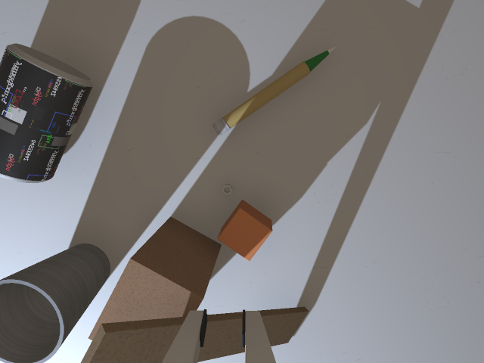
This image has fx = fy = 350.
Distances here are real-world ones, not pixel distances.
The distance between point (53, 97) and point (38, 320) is 0.212 meters.
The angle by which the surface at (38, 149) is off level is 54°.
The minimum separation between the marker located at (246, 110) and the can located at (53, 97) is 0.120 meters.
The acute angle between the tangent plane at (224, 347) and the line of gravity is 44°.
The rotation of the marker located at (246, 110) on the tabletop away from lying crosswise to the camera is 34°.
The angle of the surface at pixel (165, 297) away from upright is 90°.
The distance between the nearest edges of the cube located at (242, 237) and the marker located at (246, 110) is 0.071 meters.
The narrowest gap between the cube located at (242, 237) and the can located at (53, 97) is 0.173 meters.
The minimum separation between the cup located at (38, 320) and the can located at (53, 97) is 0.073 meters.
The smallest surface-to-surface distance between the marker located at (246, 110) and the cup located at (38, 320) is 0.184 meters.
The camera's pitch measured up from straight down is 10°.
